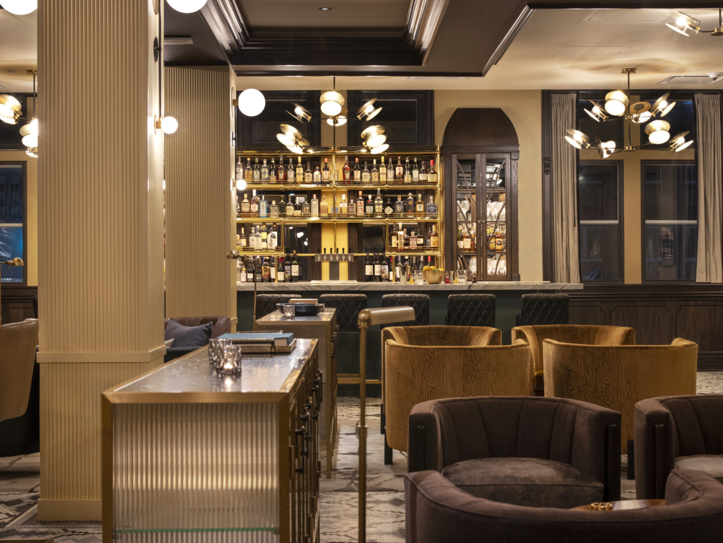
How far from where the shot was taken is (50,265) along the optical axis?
3452mm

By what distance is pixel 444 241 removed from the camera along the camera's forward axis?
892 cm

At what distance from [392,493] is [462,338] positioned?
1514mm

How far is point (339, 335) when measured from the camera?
6.65 metres

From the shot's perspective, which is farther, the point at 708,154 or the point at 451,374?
the point at 708,154

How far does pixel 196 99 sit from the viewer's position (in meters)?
6.35

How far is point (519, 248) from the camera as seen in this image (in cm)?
907

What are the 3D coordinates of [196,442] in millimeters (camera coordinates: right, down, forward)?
(-440, 456, 1785)

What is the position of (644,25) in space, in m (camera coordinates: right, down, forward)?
(2.67, -2.32, 6.25)

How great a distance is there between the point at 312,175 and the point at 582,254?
3.83 m

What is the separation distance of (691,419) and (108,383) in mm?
2838

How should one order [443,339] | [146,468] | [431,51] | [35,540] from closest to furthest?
[146,468] < [35,540] < [443,339] < [431,51]

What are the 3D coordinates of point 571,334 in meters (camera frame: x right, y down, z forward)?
(1.67, 0.50, 5.29)

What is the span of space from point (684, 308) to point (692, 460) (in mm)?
6620

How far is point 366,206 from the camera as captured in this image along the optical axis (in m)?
8.80

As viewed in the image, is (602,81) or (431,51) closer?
(431,51)

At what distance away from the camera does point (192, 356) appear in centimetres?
263

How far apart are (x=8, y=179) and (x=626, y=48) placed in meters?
7.89

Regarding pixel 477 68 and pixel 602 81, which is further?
pixel 602 81

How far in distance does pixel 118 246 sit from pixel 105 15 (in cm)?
121

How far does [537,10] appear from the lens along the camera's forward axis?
218 inches

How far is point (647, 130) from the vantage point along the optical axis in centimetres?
768

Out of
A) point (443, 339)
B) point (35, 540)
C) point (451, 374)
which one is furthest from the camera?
point (443, 339)
